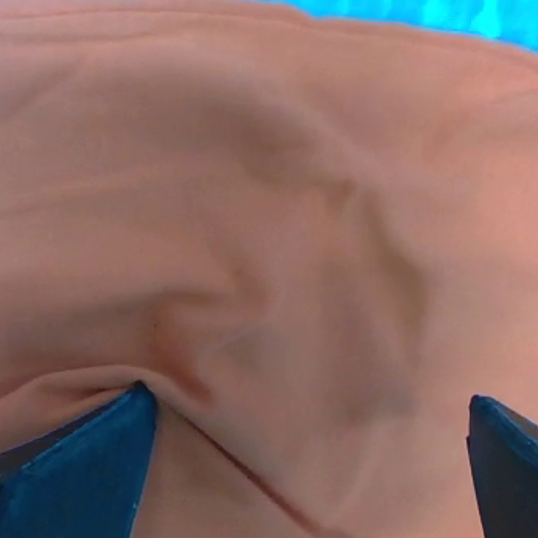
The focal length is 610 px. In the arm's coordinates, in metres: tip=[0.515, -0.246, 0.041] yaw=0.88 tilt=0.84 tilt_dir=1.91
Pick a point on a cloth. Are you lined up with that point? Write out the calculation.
Cloth: pixel (325, 229)
Spot straight below the gripper: (276, 387)
Offset right in the image ≈ 0.015 m
Offset up in the image ≈ 0.042 m
Image right, in the arm's axes = (cos(yaw), sin(yaw)) = (cos(0.88), sin(0.88)) = (0.637, 0.771)
Image up, in the arm's axes = (-sin(yaw), cos(yaw)) = (-0.771, 0.637)
Move = offset right * image right + offset up * image up = 0.015 * (0.637, 0.771) + 0.042 * (-0.771, 0.637) = (-0.023, 0.038) m
New position = tip + move = (0.515, -0.246) + (-0.023, 0.038) = (0.492, -0.208) m
Distance to move = sqrt((-0.023)^2 + 0.038^2) = 0.044 m
Lined up (within 0.02 m)? 0.044 >= 0.02, so no
